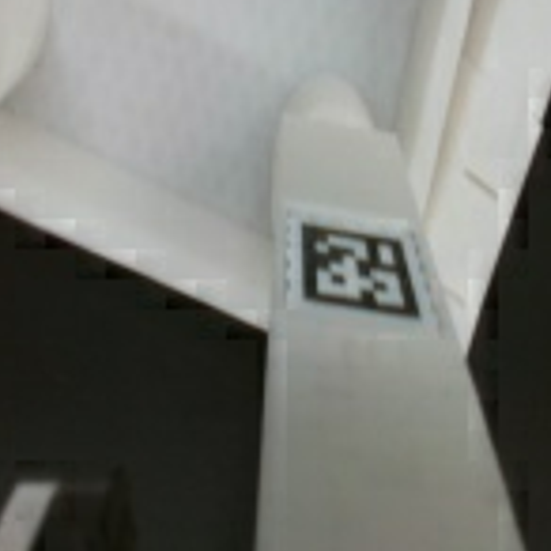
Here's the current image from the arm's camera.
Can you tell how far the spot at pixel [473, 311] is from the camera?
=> 17.2 centimetres
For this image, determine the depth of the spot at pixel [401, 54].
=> 18.3 centimetres
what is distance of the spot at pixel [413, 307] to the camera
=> 10.0 centimetres
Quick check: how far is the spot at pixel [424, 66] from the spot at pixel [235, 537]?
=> 12.0 centimetres
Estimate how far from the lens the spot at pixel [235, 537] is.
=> 22.5 centimetres
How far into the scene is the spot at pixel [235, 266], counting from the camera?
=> 17.7 centimetres
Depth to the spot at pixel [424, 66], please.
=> 16.5 centimetres
